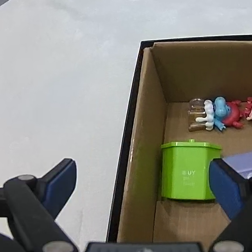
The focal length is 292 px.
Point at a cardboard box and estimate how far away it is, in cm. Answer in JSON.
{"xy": [139, 130], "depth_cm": 20.8}
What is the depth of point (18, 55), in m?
0.446
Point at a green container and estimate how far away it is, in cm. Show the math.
Pixel: (188, 176)
Opposite edges: (189, 201), (191, 139)
Apparent size = √((191 − 189)² + (201 − 139)²) = 62 px
True size ≈ 4.9 cm
Depth = focal length × true size / apparent size = 292 × 4.9 / 62 = 23.1 cm
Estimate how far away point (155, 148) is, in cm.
25.5
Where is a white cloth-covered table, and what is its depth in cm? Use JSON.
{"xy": [29, 53], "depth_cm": 44.2}
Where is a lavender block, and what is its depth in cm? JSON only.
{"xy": [251, 164], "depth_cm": 22.0}
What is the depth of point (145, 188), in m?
0.219
